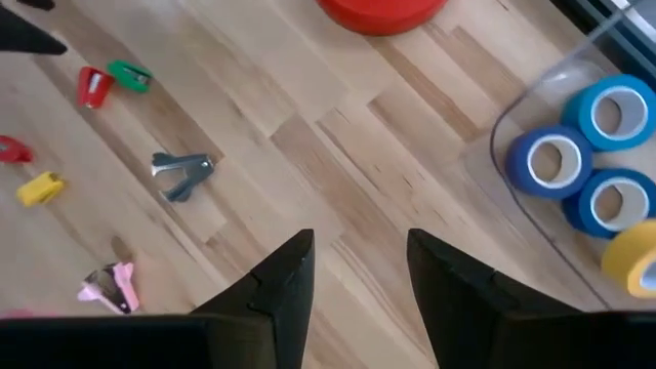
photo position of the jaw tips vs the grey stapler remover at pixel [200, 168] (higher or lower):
Lower
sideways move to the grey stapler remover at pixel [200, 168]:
Left by 14.2 centimeters
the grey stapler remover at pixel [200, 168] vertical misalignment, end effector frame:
Down by 4.3 centimeters
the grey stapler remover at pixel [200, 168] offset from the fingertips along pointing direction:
21.3 centimeters
